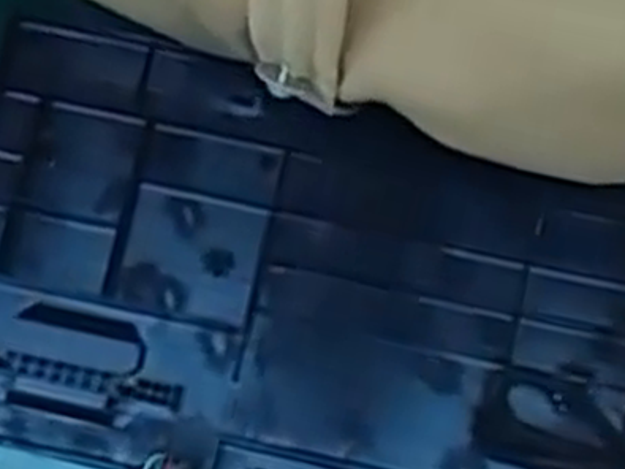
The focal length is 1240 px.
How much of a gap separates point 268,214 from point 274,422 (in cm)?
6.3

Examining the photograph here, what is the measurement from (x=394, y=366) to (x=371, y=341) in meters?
0.011

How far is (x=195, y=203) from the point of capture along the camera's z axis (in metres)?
0.379

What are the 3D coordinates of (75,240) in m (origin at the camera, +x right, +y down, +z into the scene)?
(-0.071, 0.002, 0.376)

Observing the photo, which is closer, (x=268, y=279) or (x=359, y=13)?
(x=359, y=13)

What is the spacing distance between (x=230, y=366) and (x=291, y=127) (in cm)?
7.7

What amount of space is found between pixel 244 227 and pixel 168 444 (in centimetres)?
6.9

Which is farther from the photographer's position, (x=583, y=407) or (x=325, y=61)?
(x=583, y=407)

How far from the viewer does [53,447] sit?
363mm

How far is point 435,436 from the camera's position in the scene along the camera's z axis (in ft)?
1.182

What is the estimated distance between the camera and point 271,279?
376 millimetres

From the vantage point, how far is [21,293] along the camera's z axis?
1.227 ft

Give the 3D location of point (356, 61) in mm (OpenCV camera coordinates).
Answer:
(9, -36, 263)

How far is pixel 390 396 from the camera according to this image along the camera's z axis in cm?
36.5

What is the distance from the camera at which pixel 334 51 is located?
262mm

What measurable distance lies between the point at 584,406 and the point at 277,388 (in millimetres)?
90

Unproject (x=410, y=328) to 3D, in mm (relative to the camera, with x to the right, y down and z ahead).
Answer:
(30, 29, 373)

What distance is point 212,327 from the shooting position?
0.371 metres

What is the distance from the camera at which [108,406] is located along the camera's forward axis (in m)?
0.363

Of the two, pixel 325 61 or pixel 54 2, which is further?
pixel 54 2

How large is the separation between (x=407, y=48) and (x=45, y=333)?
168 mm
